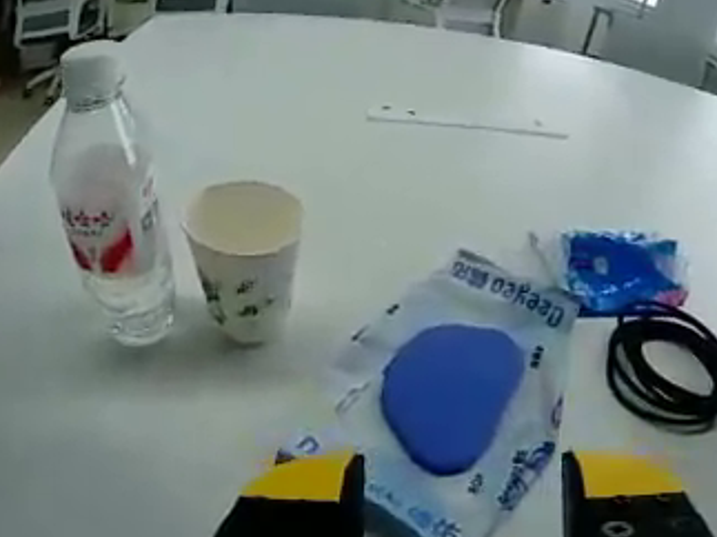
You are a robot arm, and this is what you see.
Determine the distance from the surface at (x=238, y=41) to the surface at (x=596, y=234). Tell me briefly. About 71.5cm apart.
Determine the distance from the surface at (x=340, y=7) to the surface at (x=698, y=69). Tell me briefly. About 143.7cm apart.
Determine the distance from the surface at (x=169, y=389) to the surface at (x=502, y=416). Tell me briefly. About 19.2cm apart.
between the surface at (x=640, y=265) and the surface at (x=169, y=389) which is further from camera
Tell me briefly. That would be the surface at (x=640, y=265).
